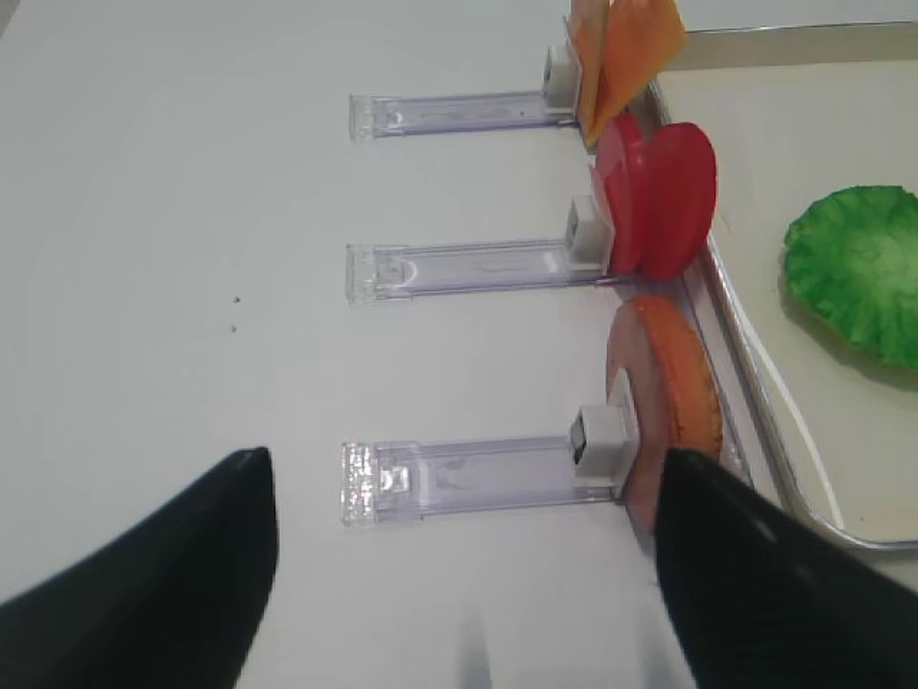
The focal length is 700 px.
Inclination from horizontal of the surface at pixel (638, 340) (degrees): 86
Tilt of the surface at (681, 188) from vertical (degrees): 50
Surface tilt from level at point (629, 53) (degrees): 64
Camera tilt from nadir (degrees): 33
